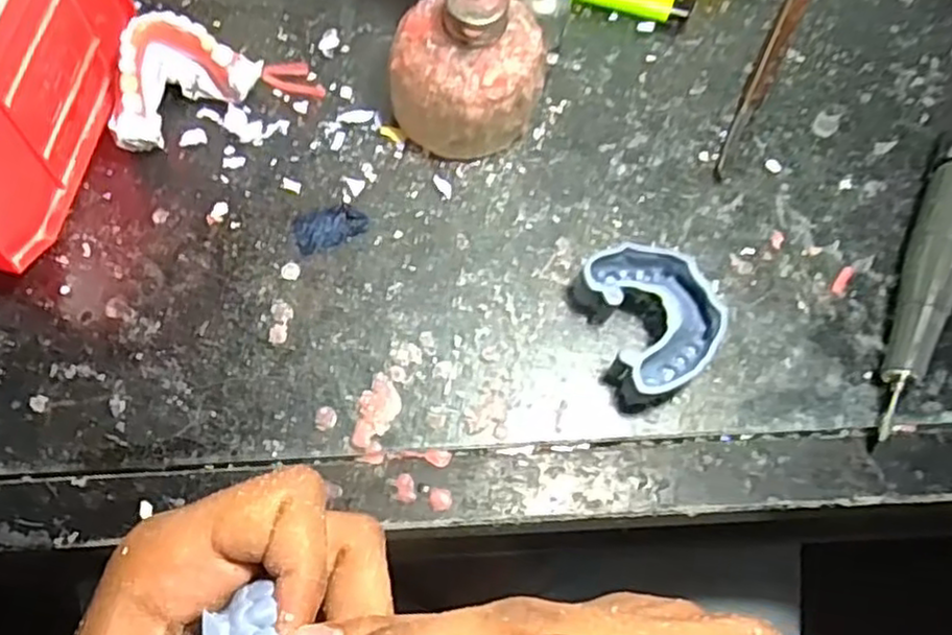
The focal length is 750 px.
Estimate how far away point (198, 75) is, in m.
0.379
